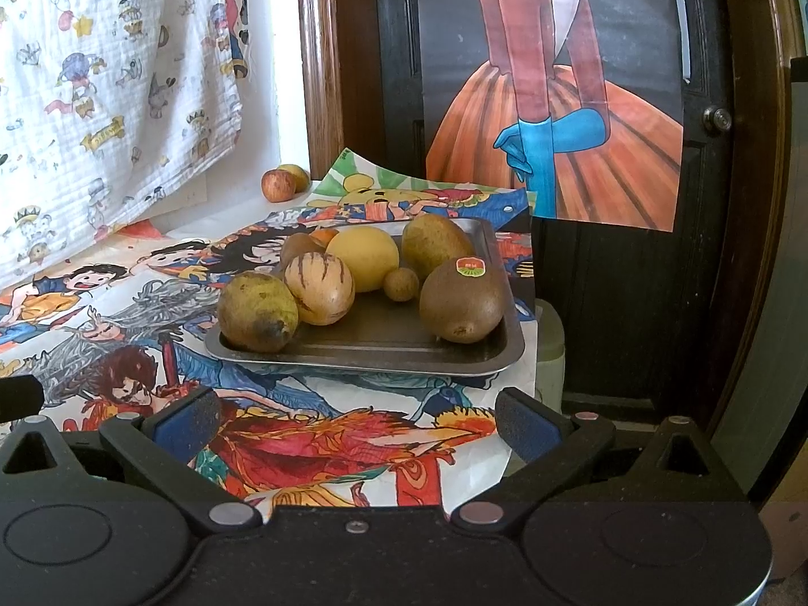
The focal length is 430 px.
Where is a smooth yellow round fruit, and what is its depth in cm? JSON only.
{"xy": [364, 258], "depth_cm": 32.9}
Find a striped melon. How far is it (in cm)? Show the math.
Location: (320, 287)
Edge pixels: (307, 253), (337, 321)
Size in the image = √((337 − 307)² + (321 − 253)²) = 74 px
Actual size ≈ 5.2 cm
Distance = focal length × actual size ÷ size in the image = 430 × 5.2 ÷ 74 = 30.2 cm
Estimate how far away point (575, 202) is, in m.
0.84
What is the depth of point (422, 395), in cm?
22.2
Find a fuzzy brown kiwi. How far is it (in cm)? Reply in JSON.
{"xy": [462, 302], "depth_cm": 24.7}
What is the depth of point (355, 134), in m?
0.82
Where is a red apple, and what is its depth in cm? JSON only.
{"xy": [277, 185], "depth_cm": 71.8}
